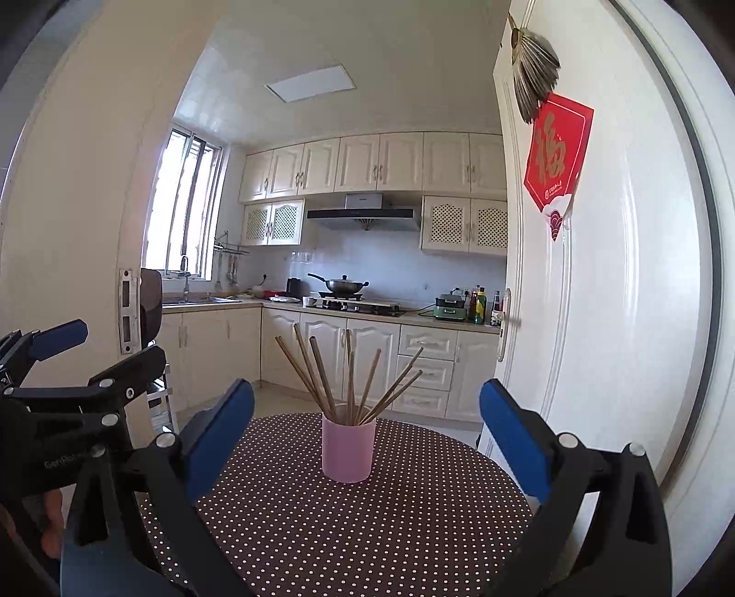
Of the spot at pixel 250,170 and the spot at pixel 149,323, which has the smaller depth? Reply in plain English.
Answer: Comparing the spot at pixel 250,170 with the spot at pixel 149,323, the nearer to the camera is the spot at pixel 149,323.
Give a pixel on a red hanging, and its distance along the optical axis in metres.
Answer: 557,161, 0.47 meters
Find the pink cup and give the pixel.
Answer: 348,453
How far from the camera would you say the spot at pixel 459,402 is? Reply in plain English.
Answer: The spot at pixel 459,402 is at a depth of 1.80 meters.
